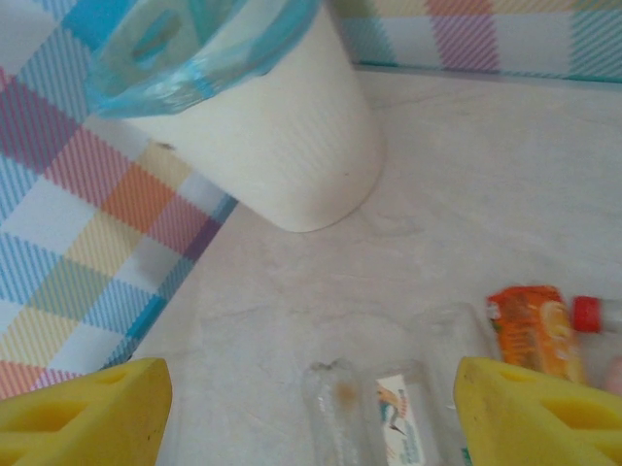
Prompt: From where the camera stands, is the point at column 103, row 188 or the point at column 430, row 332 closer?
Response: the point at column 430, row 332

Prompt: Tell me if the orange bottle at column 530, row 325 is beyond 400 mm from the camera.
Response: no

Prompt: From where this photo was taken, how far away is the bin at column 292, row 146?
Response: 405 mm

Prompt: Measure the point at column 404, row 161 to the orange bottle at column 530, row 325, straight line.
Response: 285 mm

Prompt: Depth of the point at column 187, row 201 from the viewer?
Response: 672 mm

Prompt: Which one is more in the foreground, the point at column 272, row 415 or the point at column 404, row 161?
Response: the point at column 272, row 415

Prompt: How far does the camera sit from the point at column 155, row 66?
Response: 490 mm

